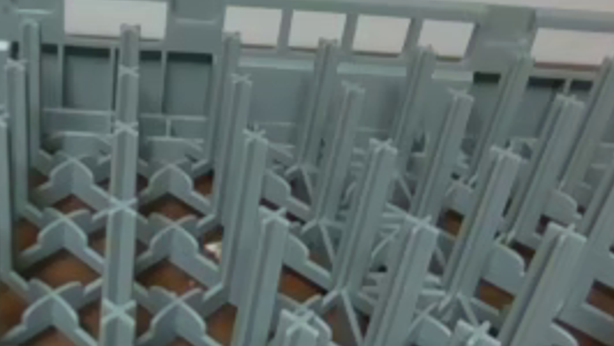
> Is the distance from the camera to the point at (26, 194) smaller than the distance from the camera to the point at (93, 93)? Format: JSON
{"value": true}
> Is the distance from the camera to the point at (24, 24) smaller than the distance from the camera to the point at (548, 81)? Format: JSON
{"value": true}
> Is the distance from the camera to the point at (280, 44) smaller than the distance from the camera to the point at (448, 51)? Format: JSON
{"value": true}
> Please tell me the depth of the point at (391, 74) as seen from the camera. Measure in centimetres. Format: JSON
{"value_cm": 47.7}
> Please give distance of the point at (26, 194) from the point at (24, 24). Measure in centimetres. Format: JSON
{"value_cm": 10.8}
